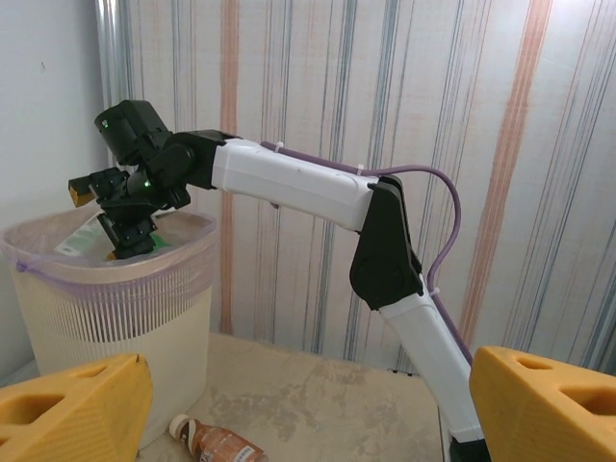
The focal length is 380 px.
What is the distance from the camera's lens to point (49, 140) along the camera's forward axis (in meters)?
0.728

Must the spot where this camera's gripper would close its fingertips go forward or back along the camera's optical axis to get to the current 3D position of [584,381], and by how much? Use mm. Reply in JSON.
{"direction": "back", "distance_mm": 23}

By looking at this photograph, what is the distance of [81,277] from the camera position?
0.408 m

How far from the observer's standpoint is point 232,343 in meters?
0.798

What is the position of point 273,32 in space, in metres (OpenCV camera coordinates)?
(-0.056, -0.361, 0.687)

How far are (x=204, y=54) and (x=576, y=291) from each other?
0.837m

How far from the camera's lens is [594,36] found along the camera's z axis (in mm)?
576

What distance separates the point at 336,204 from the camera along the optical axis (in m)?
0.385

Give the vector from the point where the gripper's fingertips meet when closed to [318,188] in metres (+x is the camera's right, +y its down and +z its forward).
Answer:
(0.013, -0.075, 0.291)

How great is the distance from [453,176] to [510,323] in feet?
1.035

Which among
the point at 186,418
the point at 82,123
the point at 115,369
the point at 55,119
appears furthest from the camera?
the point at 82,123

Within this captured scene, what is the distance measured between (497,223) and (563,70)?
0.882ft

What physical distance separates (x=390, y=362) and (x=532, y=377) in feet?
2.644

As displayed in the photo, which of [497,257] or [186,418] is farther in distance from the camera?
[497,257]

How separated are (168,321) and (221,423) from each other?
21.2cm

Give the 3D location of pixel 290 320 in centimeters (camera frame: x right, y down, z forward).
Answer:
(-3.2, 20.8, 85.3)

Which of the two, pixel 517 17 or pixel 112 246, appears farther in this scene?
pixel 517 17

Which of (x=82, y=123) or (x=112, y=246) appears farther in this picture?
(x=82, y=123)

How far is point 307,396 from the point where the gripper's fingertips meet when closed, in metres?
0.629

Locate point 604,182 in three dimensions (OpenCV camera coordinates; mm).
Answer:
(510, -78, 628)

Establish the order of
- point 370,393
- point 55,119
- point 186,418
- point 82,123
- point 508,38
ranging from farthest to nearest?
point 82,123 > point 55,119 > point 370,393 > point 508,38 > point 186,418

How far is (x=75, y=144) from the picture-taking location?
787 mm

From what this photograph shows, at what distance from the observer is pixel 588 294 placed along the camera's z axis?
684 mm

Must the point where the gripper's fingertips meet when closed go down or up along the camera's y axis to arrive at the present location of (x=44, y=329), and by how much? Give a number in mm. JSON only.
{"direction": "down", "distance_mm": 87}

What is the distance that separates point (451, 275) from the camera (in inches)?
28.92

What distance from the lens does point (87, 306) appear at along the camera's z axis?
0.426m

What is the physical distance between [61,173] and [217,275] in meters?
0.386
